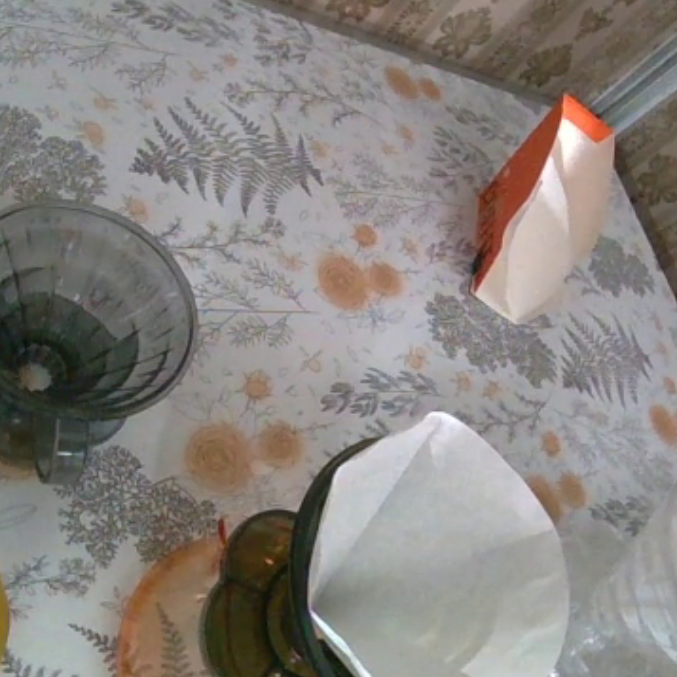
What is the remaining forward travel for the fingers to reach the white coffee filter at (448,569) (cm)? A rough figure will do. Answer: I'd say 14 centimeters.
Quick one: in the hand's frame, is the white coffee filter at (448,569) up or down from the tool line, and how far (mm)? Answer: It's 139 millimeters down in the gripper's frame.
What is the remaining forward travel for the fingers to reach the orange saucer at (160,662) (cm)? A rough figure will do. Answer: I'd say 17 centimeters.
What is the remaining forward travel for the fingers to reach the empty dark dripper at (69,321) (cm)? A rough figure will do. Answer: I'd say 26 centimeters.
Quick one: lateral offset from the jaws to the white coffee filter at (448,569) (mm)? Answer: Around 33 millimeters right.
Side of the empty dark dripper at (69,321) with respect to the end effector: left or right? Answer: Confirmed: left.
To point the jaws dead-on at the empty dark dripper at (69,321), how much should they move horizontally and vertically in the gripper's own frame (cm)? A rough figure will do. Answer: Move the gripper 15 centimeters left and 10 centimeters down.
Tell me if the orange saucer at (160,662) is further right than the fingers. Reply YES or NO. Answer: NO
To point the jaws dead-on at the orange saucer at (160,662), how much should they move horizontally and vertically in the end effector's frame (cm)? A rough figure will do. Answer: The sideways and vertical offset from the gripper's axis to the orange saucer at (160,662) is 9 centimeters left and 23 centimeters down.
